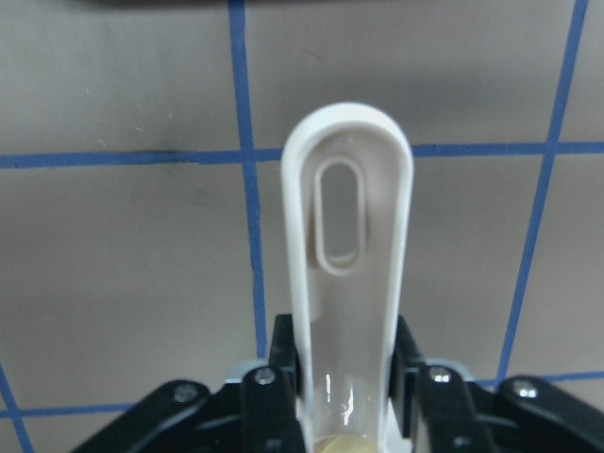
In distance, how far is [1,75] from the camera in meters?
0.295

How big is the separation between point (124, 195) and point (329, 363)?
0.810 ft

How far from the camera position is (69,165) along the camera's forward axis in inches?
12.74

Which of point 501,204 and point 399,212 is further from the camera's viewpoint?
point 501,204

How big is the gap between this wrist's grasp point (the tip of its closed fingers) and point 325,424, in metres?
0.034

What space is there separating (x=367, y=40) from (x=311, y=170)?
215mm

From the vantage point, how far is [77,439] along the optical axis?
0.432m

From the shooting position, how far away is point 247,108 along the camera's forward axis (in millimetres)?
317

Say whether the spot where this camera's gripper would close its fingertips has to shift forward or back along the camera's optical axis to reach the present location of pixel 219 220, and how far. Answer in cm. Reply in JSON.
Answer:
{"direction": "forward", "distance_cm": 19.1}

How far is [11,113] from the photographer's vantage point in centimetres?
30.6

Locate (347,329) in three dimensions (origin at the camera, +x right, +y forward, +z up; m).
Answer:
(0.013, 0.146, -0.035)

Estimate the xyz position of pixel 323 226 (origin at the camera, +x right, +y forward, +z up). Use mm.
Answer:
(11, 354, -1)

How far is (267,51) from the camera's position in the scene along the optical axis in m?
0.303

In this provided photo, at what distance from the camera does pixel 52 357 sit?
39.1 cm

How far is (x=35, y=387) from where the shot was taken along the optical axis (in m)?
0.403

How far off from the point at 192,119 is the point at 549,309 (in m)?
0.356

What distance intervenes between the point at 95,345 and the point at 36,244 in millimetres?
104

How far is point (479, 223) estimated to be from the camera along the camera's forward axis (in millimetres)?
369

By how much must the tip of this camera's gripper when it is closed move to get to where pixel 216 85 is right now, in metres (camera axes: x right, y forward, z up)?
(-0.077, 0.150, 0.137)

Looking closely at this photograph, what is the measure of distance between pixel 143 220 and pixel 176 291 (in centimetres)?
6.8

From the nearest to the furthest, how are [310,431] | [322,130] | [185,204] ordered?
[322,130] < [310,431] < [185,204]

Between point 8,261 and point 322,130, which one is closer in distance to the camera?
point 322,130

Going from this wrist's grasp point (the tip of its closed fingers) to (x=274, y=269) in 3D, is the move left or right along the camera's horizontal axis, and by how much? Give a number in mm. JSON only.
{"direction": "left", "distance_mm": 41}

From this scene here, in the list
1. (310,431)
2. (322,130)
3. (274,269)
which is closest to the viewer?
(322,130)

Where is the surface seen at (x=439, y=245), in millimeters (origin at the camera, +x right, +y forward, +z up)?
(110, 374, -17)

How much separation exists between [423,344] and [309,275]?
0.308 meters

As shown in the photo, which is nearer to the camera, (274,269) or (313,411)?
(313,411)
